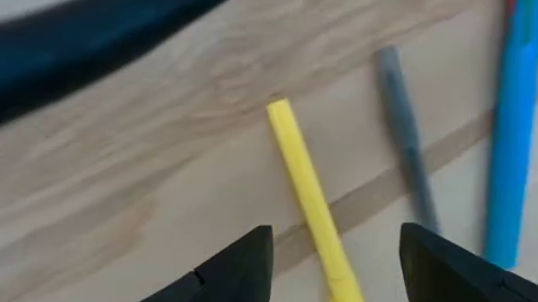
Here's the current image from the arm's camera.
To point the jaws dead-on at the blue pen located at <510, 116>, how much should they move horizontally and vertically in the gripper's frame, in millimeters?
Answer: Shift 78 mm right and 26 mm up.
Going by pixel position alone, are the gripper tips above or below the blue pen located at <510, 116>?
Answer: In the photo, the gripper tips are below the blue pen located at <510, 116>.
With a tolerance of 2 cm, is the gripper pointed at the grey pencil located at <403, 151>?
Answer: No
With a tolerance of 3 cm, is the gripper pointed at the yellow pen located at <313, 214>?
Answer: Yes
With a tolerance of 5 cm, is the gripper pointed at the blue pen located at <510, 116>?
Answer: No
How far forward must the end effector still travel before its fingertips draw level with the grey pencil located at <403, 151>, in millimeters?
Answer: 59 mm along the approach axis.
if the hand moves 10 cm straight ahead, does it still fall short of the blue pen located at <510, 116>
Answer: No
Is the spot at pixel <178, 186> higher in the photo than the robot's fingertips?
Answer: Yes.
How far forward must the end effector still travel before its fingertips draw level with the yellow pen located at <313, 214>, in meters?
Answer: Approximately 0.04 m.
